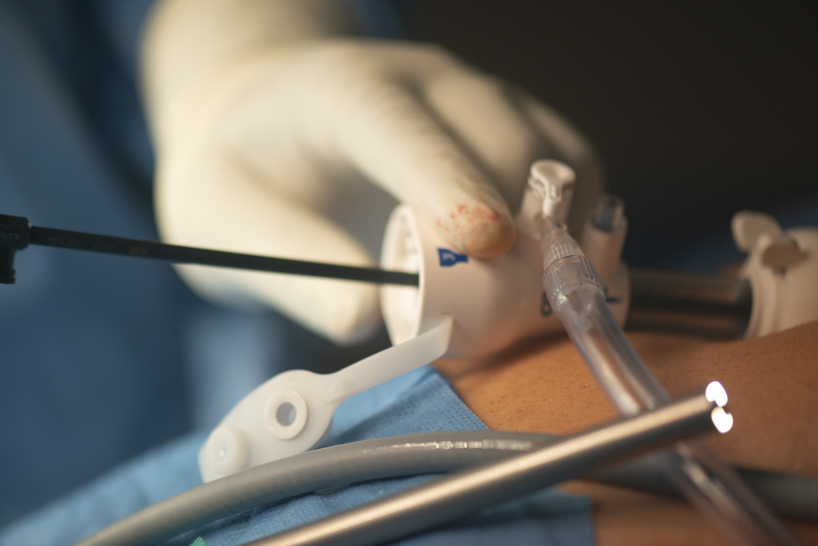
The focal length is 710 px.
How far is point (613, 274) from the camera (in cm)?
20.8
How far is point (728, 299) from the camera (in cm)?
22.5
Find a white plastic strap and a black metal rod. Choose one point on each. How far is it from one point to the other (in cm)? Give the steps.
White plastic strap: pixel (387, 364), depth ≈ 18.5 cm
Black metal rod: pixel (212, 258), depth ≈ 18.6 cm
Gap in the image plane ≈ 5.4 cm
Depth gap = 18.6 - 18.5 = 0.1 cm
Total distance = sqrt(gap in the image plane^2 + depth gap^2) = sqrt(5.4^2 + 0.1^2) = 5.4 cm
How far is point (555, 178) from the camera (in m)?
0.192
